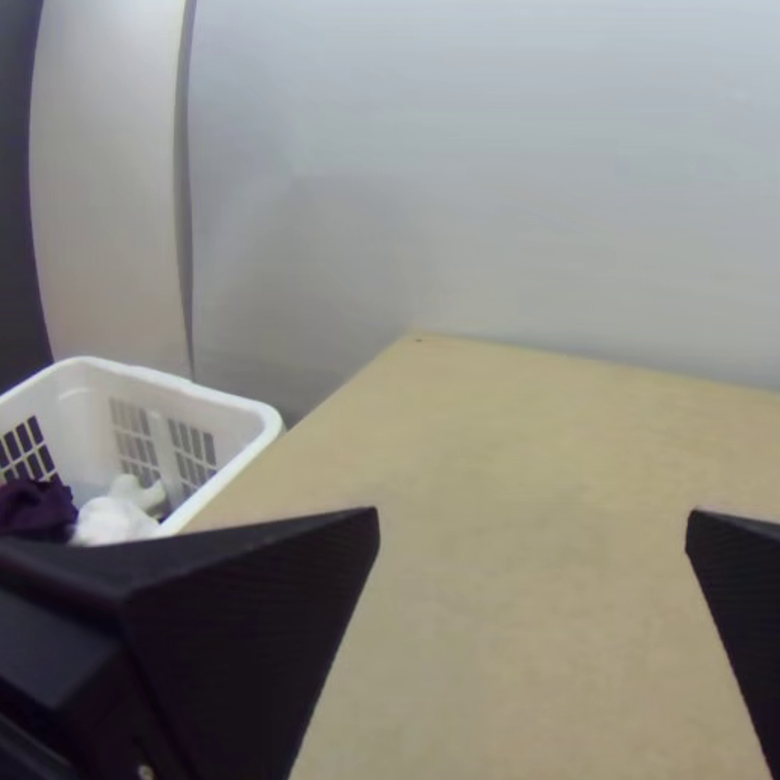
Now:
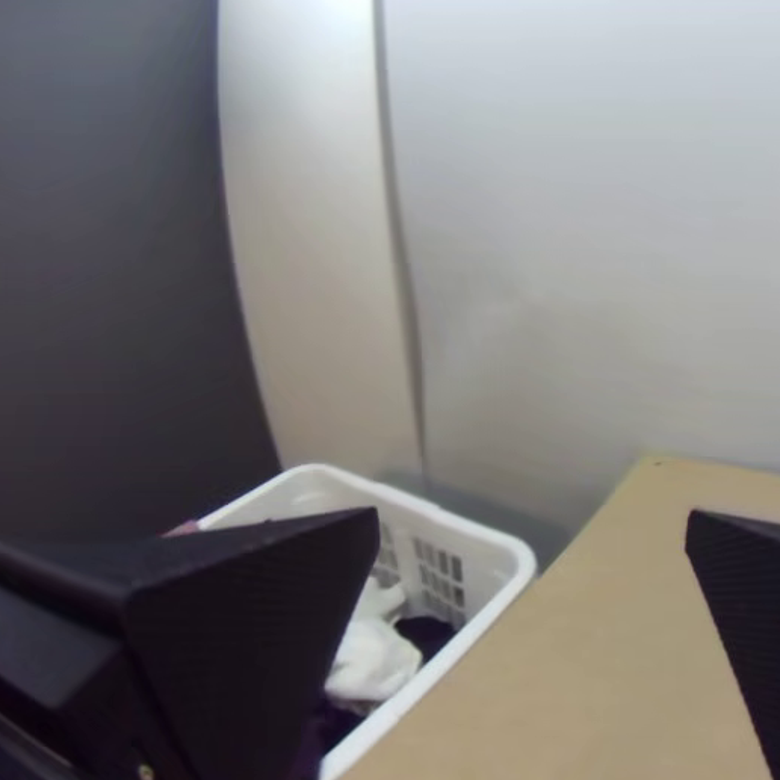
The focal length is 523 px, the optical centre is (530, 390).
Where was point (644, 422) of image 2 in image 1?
[406, 301]
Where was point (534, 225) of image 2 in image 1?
[312, 103]
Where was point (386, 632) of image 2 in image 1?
[133, 512]
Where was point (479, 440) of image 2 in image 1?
[244, 334]
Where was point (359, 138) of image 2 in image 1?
[164, 28]
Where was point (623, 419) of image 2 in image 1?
[385, 298]
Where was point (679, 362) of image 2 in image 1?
[442, 234]
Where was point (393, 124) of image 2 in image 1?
[199, 13]
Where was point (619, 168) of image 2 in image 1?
[401, 46]
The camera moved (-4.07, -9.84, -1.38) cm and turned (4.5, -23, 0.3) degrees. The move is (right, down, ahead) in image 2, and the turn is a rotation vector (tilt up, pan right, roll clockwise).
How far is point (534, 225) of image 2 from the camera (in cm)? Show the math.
Same point in image 1: (312, 103)
Lens distortion: too large to triangulate
Estimated depth ≈ 62.3 cm
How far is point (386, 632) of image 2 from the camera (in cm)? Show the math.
Same point in image 1: (133, 512)
Lens distortion: too large to triangulate
Estimated depth ≈ 44.5 cm
